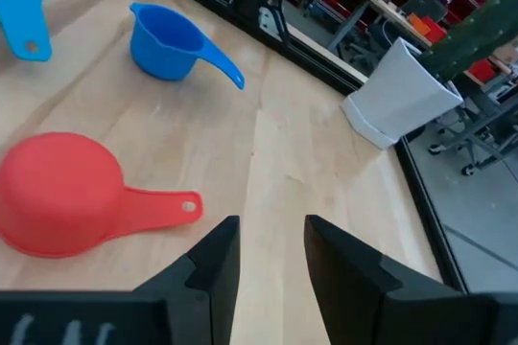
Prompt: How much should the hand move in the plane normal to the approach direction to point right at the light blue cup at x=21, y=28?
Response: 18.4 centimeters to the left, then 7.9 centimeters up.

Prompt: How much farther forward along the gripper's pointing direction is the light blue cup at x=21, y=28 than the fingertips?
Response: Approximately 17.0 centimeters.

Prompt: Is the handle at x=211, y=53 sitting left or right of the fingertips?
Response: Left.

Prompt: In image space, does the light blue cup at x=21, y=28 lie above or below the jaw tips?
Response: Above.

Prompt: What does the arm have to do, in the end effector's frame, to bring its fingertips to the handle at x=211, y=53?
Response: 4.5 centimeters to the left, then 6.1 centimeters up, then 27.3 centimeters forward.

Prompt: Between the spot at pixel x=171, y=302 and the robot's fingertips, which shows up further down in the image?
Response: The spot at pixel x=171, y=302.

